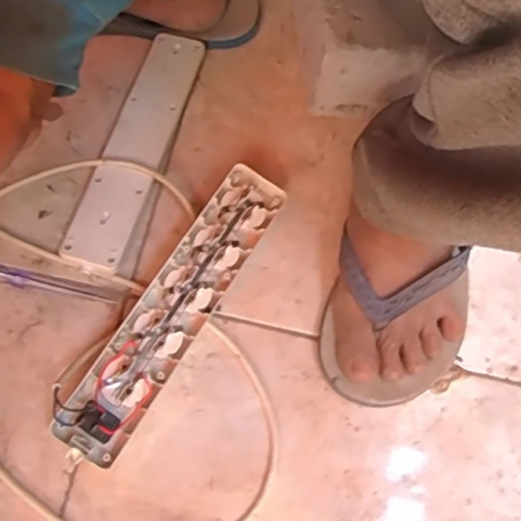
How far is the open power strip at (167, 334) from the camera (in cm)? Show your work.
Opposite edges: (255, 173), (75, 449)
Physical span ≈ 27.5 cm
Span in the image = √((255 - 75)² + (449 - 173)²) = 330 px
Focal length ≈ 590 px
Distance = focal length × physical span / span in the image = 590 × 27.5 / 330 = 49.2 cm
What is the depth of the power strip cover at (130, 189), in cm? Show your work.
Opposite edges: (189, 38), (87, 267)
Physical span ≈ 24.2 cm
Span in the image = √((189 - 87)² + (267 - 38)²) = 251 px
Distance = focal length × physical span / span in the image = 590 × 24.2 / 251 = 56.9 cm
